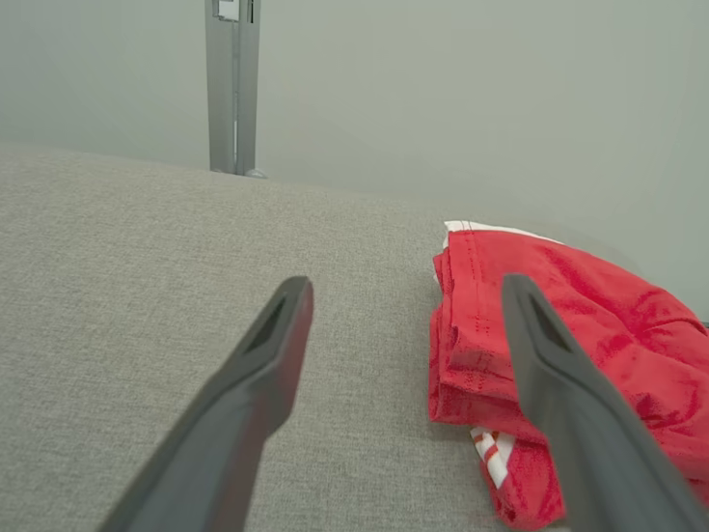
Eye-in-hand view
Q1. Roughly how far is the point at (123, 63) from the point at (225, 53) in the actual scene?
a) 15.3 cm
b) 8.6 cm
A1. a

Q2. In this picture, how far from the camera is the point at (369, 459)?
a) 48.7 cm
b) 22.8 cm
c) 103.9 cm
A2. b

Q3. What is the distance between the point at (193, 237) and the point at (587, 292), measured point to point?
a) 27.2 cm
b) 41.0 cm
A3. a

Q4. More than 50 cm between the camera and the point at (225, 53)?
a) No
b) Yes
A4. b

Q5. Along the viewing direction, how far away is the point at (587, 292)?
a) 27.1 cm
b) 44.1 cm
A5. a

Q6. What is the distance between the camera and the point at (193, 237)?
a) 158.7 cm
b) 58.7 cm
c) 96.6 cm
d) 35.7 cm
A6. d

Q7. What's the distance to the point at (123, 63) from the camera position?
a) 71.2 cm
b) 33.2 cm
A7. a

